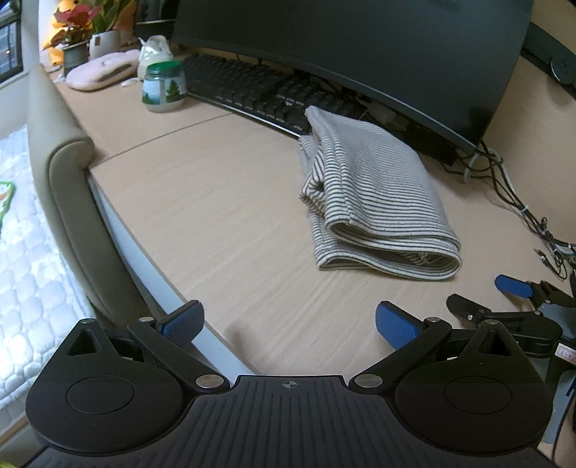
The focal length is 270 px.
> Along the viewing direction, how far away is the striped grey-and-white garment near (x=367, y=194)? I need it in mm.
It's roughly 224 mm from the lens.
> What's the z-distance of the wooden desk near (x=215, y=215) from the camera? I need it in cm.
Somewhere near 25.9 cm.
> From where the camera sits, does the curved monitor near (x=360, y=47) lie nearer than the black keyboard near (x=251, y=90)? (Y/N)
Y.
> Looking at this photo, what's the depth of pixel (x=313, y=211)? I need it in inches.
About 10.7 in.
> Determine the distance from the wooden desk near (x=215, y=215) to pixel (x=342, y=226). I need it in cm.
approx 12.4 cm
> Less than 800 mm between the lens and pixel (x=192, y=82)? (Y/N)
Y.
